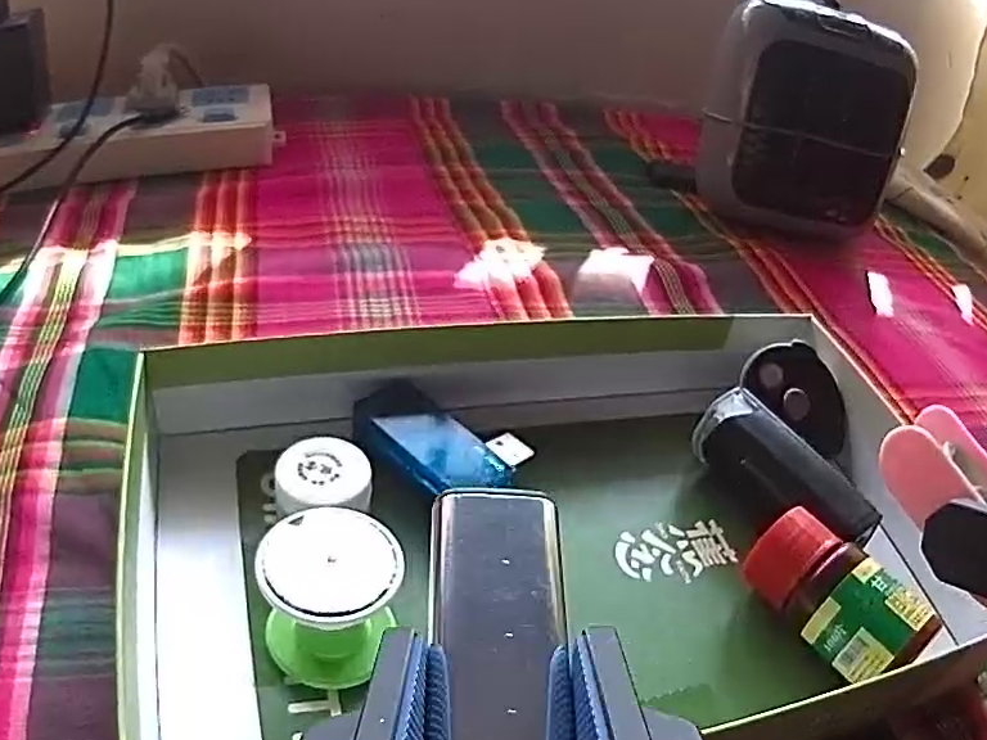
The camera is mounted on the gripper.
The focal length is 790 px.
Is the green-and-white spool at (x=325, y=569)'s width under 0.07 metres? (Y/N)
Y

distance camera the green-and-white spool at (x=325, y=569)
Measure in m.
The depth is 0.18 metres.

